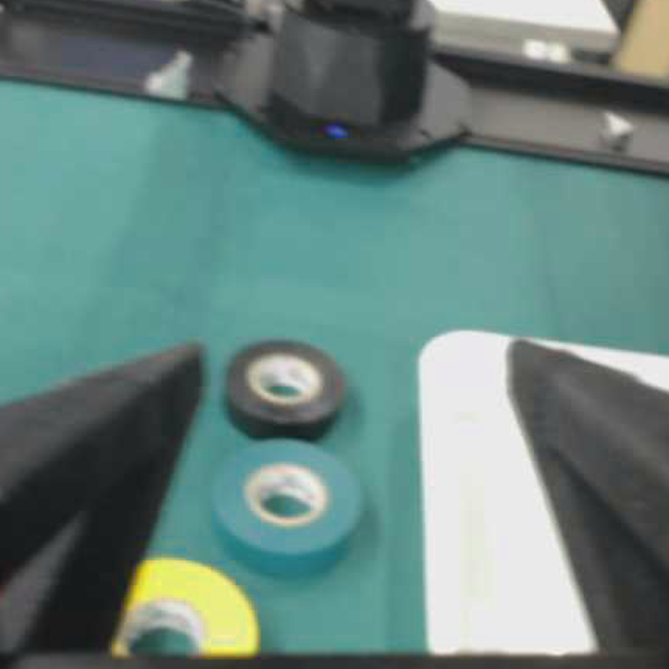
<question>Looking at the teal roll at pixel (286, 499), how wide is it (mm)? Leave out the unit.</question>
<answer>68</answer>
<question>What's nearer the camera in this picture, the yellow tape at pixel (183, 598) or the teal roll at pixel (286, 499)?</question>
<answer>yellow tape</answer>
